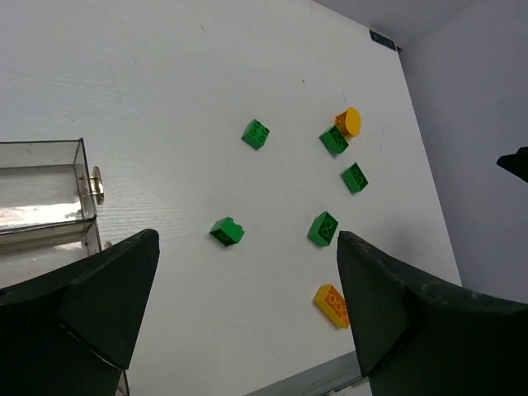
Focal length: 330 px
* **gripper lateral delta to the yellow brick at column 328, row 300:** 4.3 in to the right
* **measured fingertip distance to the green lego at column 256, row 134:** 14.0 in
* **the green brick at column 323, row 228 horizontal side vs hand:** right
* **forward distance from the gripper tips along the approach axis to the yellow brick at column 328, row 300:** 4.3 in
* **fingertips to the green brick at column 323, row 228 along approach axis:** 8.3 in
